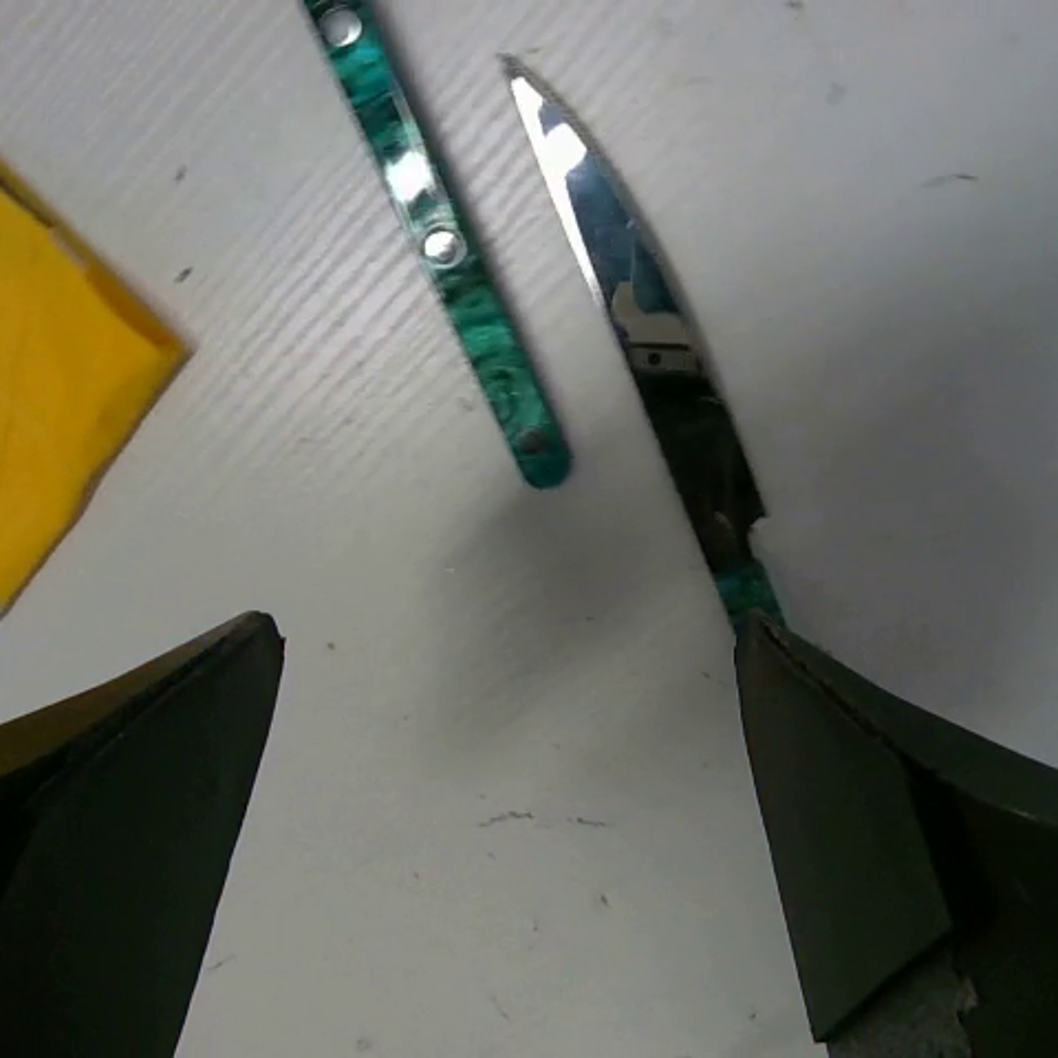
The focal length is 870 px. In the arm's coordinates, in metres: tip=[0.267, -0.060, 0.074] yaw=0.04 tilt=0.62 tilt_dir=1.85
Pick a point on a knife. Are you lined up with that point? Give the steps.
Knife: at (613, 247)
Where the gripper would land, going straight down: (560, 538)
Offset right in the picture ≈ 0.011 m
Offset up in the picture ≈ 0.067 m
Picture right, in the arm's axes = (cos(yaw), sin(yaw)) = (cos(0.04), sin(0.04)) = (0.999, 0.040)
Picture up, in the arm's axes = (-sin(yaw), cos(yaw)) = (-0.040, 0.999)
Move = offset right * picture right + offset up * picture up = 0.011 * (0.999, 0.040) + 0.067 * (-0.040, 0.999) = (0.008, 0.067) m
Target = tip + move = (0.267, -0.060) + (0.008, 0.067) = (0.275, 0.007) m
Length of the move = sqrt(0.008^2 + 0.067^2) = 0.067 m
Lined up (within 0.02 m)? 0.067 >= 0.02, so no
